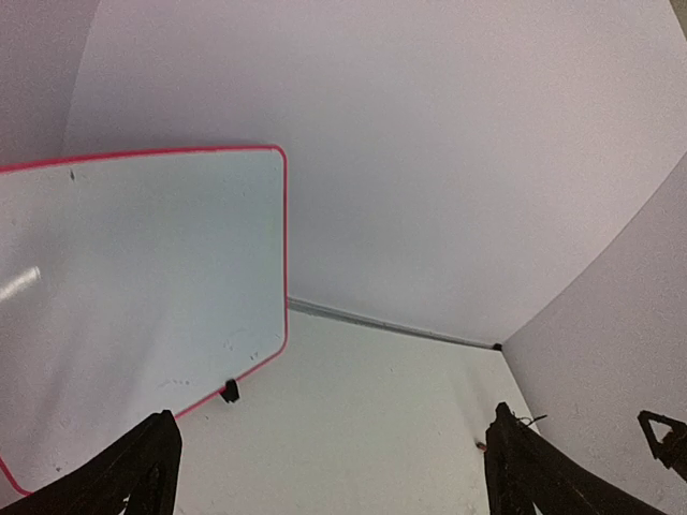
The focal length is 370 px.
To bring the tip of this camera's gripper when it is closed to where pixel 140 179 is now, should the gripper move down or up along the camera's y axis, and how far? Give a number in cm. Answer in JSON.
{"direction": "up", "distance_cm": 11.5}

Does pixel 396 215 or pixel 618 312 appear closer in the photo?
pixel 396 215

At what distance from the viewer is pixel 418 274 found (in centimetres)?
72.6

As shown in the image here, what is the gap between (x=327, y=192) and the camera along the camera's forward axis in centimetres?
56.2

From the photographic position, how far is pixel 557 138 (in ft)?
1.823

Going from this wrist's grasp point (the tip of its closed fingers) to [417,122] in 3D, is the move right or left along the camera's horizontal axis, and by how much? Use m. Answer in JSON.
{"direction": "right", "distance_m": 0.121}

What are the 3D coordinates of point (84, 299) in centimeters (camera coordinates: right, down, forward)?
(-21.4, 4.2, 26.1)

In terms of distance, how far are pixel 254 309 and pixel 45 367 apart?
0.903ft

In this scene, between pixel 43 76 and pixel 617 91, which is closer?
pixel 43 76

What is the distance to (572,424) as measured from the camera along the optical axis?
0.733 metres

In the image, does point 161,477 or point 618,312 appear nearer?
point 161,477

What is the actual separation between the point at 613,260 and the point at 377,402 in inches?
28.98

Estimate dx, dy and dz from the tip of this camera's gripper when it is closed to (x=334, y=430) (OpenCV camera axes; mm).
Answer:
(0, 219, 412)

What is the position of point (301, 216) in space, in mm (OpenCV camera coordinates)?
(-53, -56, 582)

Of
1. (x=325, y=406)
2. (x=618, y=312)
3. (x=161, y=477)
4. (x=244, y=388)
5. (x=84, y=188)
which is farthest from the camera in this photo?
(x=618, y=312)

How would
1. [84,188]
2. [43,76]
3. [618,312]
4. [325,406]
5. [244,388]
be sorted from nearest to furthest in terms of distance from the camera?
[84,188] → [43,76] → [244,388] → [325,406] → [618,312]

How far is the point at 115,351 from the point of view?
294 millimetres

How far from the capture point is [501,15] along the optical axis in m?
0.401

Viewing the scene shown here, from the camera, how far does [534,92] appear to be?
19.28 inches

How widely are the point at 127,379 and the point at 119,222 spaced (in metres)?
0.157

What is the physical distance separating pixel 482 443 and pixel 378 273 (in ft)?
1.385

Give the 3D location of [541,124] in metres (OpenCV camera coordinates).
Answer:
(0.354, -0.215, 0.532)

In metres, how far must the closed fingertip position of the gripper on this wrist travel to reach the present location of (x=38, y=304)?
0.269

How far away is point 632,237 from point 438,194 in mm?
629

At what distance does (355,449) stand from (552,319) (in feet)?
2.356

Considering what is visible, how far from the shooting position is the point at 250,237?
0.436 m

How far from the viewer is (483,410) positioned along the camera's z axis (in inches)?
28.46
